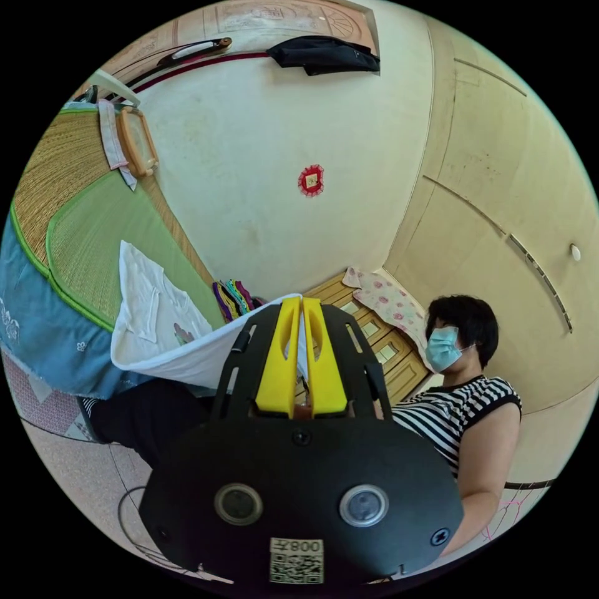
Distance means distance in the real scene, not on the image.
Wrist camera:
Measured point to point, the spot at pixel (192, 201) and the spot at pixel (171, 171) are 33.6 cm apart.
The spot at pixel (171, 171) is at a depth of 88.2 cm.
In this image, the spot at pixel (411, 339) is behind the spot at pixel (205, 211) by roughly 104.5 cm.
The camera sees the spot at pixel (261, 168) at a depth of 123.4 cm.
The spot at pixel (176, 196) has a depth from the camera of 106.9 cm.
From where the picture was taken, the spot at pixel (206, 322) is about 103.1 cm away.
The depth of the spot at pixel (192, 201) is 117.5 cm.
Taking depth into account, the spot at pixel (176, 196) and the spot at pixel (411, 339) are 333.7 cm apart.
